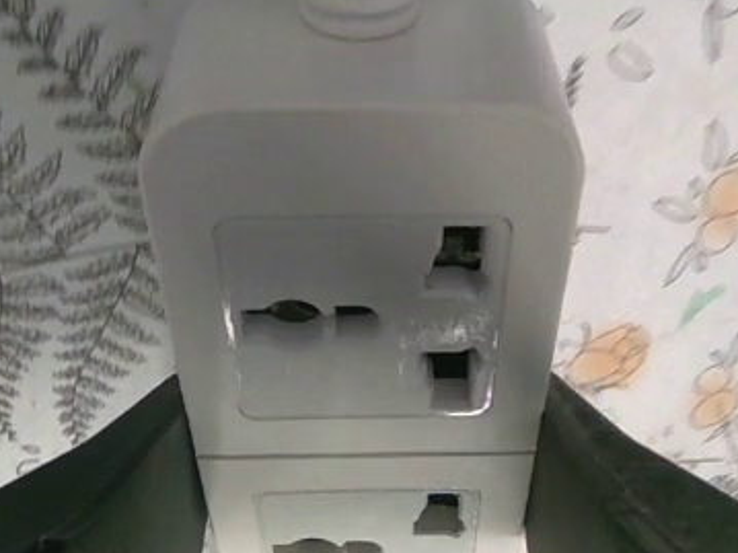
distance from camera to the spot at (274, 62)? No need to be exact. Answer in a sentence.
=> The spot at (274, 62) is at a depth of 9 cm.
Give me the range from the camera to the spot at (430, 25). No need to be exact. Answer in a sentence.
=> The spot at (430, 25) is at a depth of 10 cm.
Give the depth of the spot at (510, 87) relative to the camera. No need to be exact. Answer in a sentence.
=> Relative to the camera, the spot at (510, 87) sits at a depth of 9 cm.
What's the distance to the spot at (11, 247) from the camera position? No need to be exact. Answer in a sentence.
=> In this image, the depth of the spot at (11, 247) is roughly 14 cm.
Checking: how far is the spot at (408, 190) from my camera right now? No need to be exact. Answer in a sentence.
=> The depth of the spot at (408, 190) is 9 cm.
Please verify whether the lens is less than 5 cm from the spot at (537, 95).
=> no
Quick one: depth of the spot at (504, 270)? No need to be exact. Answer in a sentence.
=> The range from the camera to the spot at (504, 270) is 10 cm.
